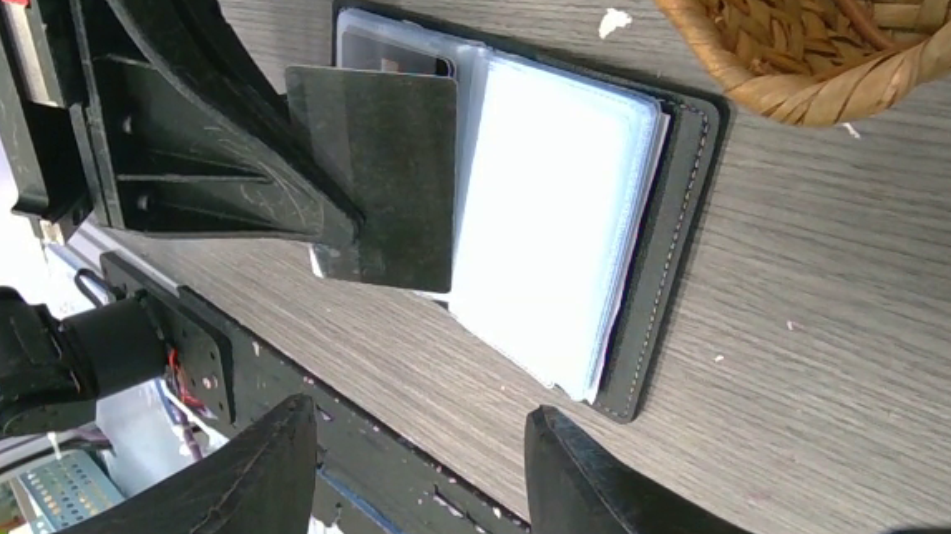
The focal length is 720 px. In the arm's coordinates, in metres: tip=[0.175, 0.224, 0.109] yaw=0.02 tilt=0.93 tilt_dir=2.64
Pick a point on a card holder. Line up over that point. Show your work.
Card holder: pixel (696, 110)
Spot straight below the gripper: (668, 296)
Offset right in the picture ≈ -0.001 m
Offset up in the picture ≈ 0.051 m
Picture right, in the arm's axes = (cos(yaw), sin(yaw)) = (cos(0.02), sin(0.02)) = (1.000, 0.020)
Picture up, in the arm's axes = (-sin(yaw), cos(yaw)) = (-0.020, 1.000)
Move = offset right × picture right + offset up × picture up = -0.001 × (1.000, 0.020) + 0.051 × (-0.020, 1.000) = (-0.002, 0.051) m
Goal = tip + move = (0.175, 0.224) + (-0.002, 0.051) = (0.173, 0.275) m
Length of the move = √((-0.002)² + 0.051²) = 0.051 m
Lined up already (within 0.02 m)? 0.051 ≥ 0.02, so no
